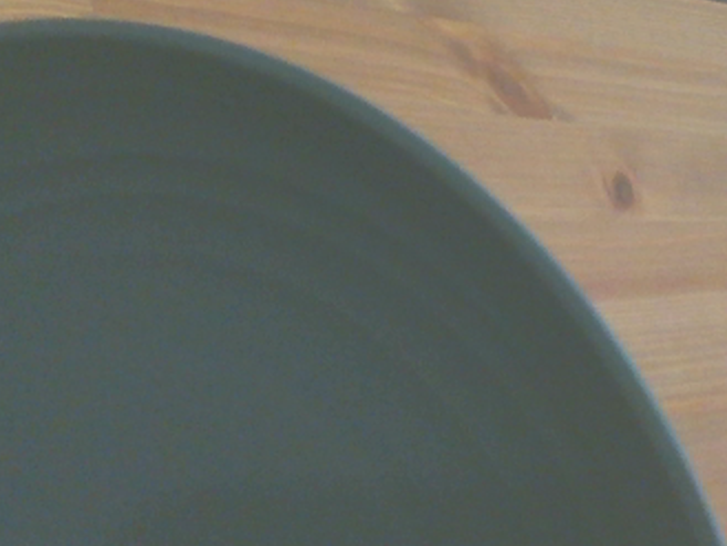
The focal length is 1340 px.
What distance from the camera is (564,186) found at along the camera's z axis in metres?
0.574

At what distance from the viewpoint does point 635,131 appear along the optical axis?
0.643 m

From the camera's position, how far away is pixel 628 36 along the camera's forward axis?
0.696 meters

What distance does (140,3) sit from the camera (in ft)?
1.515

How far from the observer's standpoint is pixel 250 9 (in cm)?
49.8

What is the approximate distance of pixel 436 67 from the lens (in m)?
0.559

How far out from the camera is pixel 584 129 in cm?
61.2

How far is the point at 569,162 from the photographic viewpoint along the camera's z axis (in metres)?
0.585

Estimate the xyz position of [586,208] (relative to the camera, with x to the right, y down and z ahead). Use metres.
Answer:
(0.097, -0.028, 0.576)

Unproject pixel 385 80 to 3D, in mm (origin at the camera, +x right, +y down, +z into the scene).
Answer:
(8, -76, 529)

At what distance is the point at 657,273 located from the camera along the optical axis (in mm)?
584

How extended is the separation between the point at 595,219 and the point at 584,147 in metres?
0.046

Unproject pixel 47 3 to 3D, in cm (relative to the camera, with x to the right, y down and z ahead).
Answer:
(-10.0, -8.6, 43.4)
